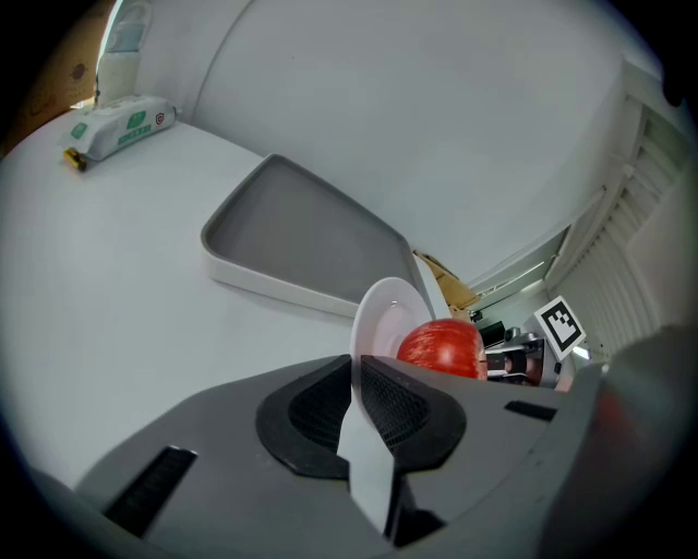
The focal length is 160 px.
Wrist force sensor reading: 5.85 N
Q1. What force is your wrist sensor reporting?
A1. My wrist sensor is reporting a force of 5.85 N.

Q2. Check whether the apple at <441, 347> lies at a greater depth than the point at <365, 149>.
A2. nope

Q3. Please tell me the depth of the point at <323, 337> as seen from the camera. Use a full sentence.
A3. Measured from the camera, the point at <323, 337> is 18cm away.

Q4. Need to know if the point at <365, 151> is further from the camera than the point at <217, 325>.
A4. yep

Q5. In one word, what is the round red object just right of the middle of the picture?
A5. Apple

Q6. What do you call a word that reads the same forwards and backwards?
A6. A palindrome

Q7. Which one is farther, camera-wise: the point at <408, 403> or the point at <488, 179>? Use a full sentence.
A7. Of the point at <408, 403> and the point at <488, 179>, the more remote from the camera is the point at <488, 179>.

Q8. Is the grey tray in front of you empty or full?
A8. Empty

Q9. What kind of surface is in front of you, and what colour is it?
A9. A white tabletop

